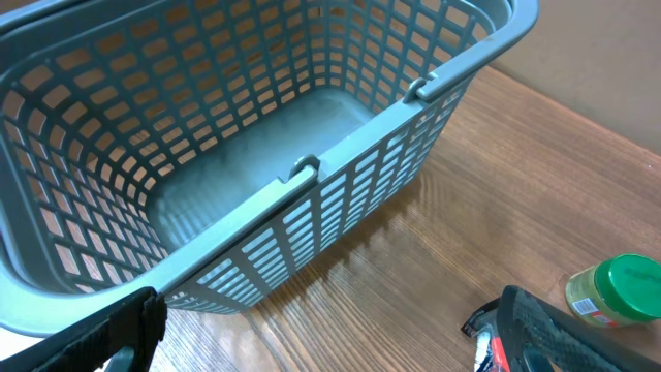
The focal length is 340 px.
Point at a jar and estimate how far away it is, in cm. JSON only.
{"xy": [614, 289], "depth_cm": 34.3}
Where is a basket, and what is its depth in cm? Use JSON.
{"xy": [221, 124], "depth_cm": 48.7}
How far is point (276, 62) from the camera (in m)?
0.481
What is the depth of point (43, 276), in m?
0.186
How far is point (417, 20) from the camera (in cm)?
38.4
